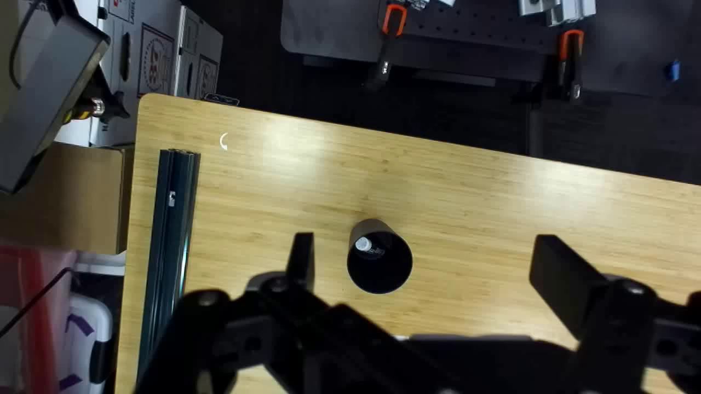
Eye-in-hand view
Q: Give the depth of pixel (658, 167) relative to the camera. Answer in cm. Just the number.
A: 143.4
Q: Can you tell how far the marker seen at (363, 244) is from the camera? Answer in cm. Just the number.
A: 56.6
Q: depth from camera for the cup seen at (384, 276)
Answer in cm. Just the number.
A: 60.2
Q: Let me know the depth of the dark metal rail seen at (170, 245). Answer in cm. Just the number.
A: 61.7
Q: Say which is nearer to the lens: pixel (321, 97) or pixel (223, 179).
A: pixel (223, 179)
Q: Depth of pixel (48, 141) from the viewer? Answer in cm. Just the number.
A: 37.4
